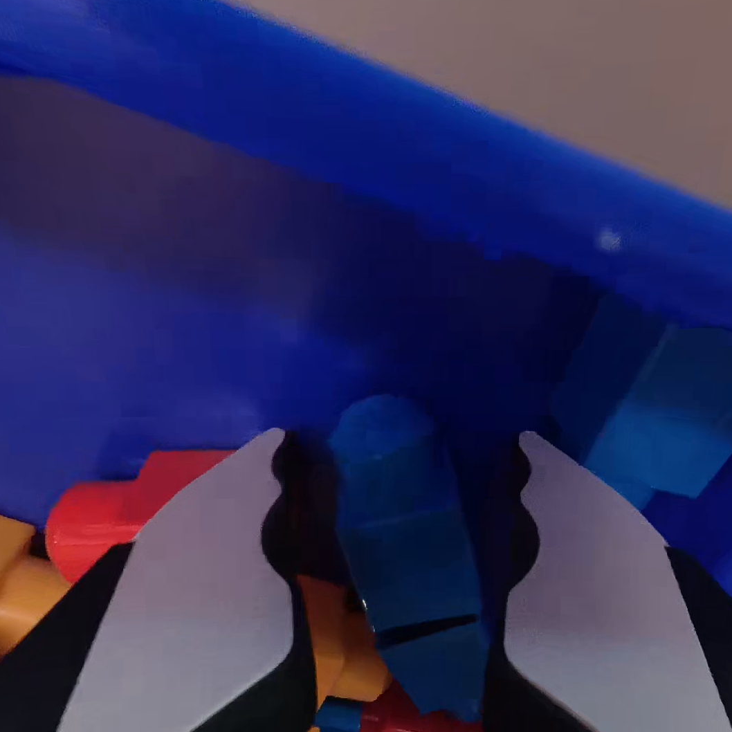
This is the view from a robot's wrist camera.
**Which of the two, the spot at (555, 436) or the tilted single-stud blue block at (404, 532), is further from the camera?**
spot at (555, 436)

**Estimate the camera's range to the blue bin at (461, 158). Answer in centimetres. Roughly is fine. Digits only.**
5

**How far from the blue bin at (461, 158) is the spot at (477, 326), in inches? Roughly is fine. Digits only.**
4

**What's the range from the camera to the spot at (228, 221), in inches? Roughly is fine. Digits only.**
5

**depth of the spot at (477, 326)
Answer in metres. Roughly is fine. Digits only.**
0.14

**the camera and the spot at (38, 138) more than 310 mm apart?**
No

